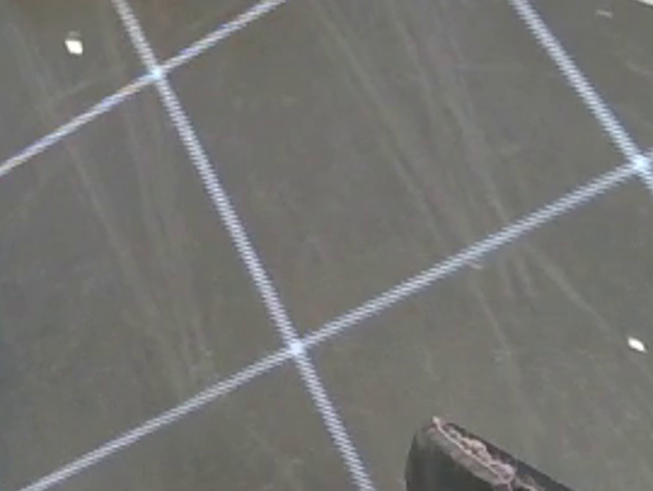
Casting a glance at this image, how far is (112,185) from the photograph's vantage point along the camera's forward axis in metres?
0.305

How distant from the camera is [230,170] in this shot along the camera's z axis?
0.298 m

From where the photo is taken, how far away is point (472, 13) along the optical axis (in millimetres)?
300

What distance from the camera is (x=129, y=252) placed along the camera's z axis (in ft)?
0.966

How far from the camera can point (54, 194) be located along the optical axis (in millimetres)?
308

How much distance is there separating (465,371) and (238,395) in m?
0.063

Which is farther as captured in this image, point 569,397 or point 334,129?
point 334,129

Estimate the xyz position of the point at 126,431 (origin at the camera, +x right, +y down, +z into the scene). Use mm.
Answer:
(-59, 55, 273)

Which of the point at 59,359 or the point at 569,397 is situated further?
the point at 59,359

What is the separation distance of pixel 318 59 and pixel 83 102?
81 millimetres

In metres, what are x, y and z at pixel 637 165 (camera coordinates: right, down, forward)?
(0.081, -0.020, 0.272)

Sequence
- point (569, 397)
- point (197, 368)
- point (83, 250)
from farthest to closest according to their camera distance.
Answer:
point (83, 250) → point (197, 368) → point (569, 397)

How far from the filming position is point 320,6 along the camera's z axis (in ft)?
1.025

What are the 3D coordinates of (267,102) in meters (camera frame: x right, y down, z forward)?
(-0.019, -0.044, 0.304)

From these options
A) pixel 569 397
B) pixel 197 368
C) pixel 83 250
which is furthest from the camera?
pixel 83 250

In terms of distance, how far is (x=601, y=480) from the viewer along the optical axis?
0.244 m

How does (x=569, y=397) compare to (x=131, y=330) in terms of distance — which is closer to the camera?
(x=569, y=397)

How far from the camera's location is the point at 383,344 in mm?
268

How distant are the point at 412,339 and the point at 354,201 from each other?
0.045 m

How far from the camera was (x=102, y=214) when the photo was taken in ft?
0.990

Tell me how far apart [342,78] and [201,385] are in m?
0.104

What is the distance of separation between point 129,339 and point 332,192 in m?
0.075

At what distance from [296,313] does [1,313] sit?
98 mm
